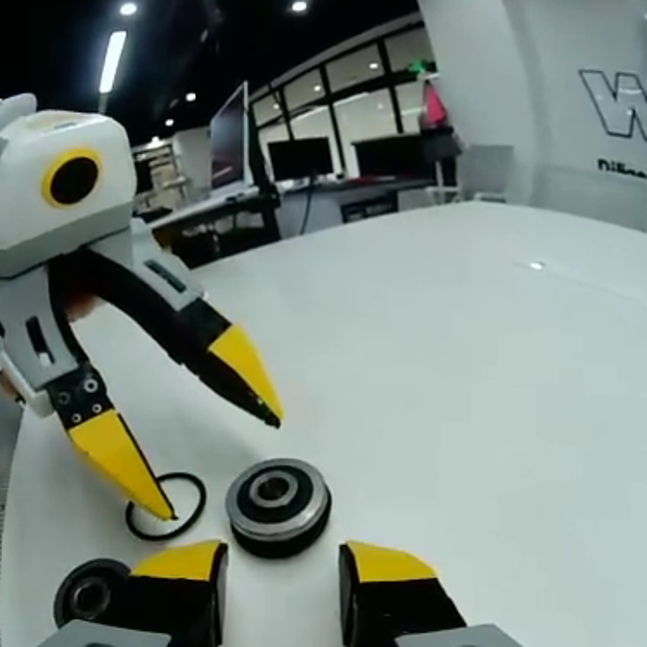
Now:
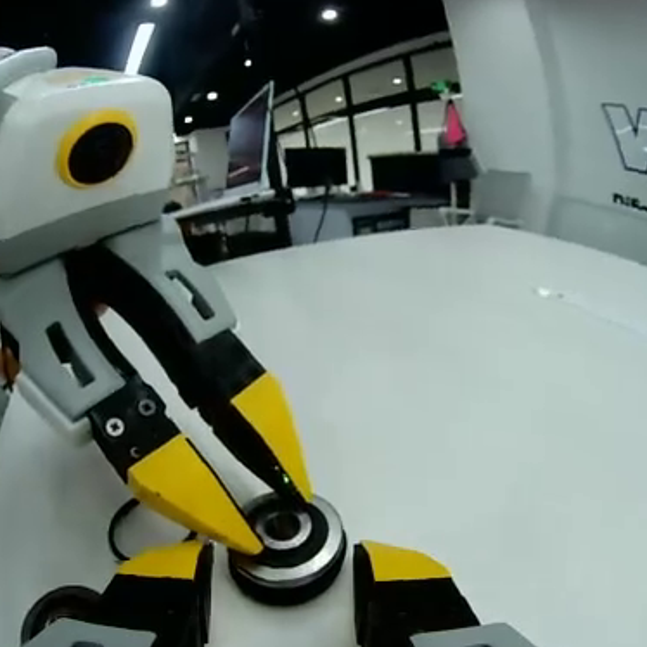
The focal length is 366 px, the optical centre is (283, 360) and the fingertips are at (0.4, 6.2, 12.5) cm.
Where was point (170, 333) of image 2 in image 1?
[154, 307]
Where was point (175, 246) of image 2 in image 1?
[146, 242]
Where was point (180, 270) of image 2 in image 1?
[155, 259]
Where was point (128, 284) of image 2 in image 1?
[114, 277]
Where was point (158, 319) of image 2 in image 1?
[142, 299]
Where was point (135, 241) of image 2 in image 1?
[114, 243]
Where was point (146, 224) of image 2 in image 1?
[121, 230]
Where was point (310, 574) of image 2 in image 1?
[297, 527]
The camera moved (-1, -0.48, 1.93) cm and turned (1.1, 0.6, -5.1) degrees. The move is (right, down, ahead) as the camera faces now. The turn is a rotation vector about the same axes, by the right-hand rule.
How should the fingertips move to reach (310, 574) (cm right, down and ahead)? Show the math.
In image 1: (297, 527)
Lens distortion: too large to triangulate
Estimated depth ~ 10.3 cm
Right of the camera ~ 0.9 cm
Down from the camera ~ 6.9 cm
From the fingertips = (right, down, depth) - fingertips = (0.9, 6.9, 10.3) - (0.4, 6.2, 12.5) = (0.5, 0.7, -2.2) cm
If I closed now, would that point be between the fingertips? yes
